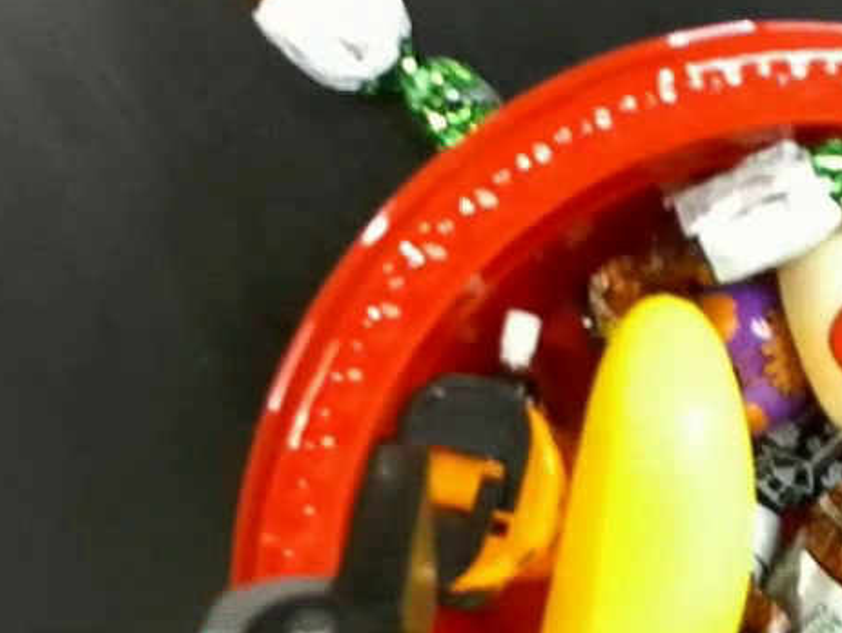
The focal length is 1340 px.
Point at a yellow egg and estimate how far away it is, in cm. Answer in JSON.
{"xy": [646, 601], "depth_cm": 19.7}
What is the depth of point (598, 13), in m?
0.241
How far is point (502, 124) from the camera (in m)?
0.196
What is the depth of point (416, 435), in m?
0.201
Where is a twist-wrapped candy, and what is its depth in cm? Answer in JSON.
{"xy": [330, 11], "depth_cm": 21.9}
